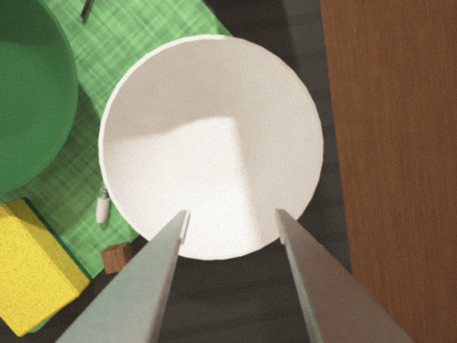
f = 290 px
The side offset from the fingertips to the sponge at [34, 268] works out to 0.171 m left.
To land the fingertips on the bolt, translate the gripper 0.132 m left, 0.107 m up and 0.168 m forward.
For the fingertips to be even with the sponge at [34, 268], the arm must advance 0.067 m.
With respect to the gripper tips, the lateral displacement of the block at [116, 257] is 0.105 m left.
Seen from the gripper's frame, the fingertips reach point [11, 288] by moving 0.191 m left, 0.116 m down and 0.061 m forward.
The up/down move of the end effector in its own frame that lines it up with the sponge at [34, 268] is 0.099 m down.
